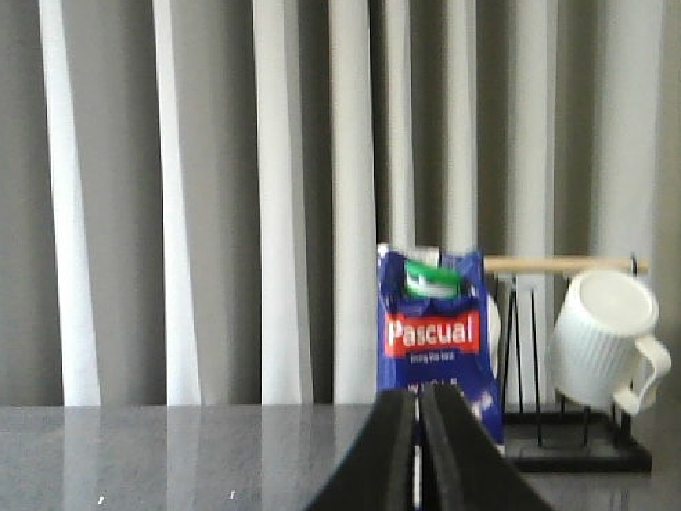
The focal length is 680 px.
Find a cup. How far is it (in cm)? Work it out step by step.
Position in the image: (601, 339)
Edges: (592, 406), (635, 278)
Size in the image = √((635 - 592)² + (406 - 278)²) = 135 px
Real size ≈ 11.9 cm
Distance = focal length · real size / size in the image = 680 · 11.9 / 135 = 59.9 cm
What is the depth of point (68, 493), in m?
0.539
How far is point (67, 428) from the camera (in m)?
0.703
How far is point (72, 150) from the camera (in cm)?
73.7
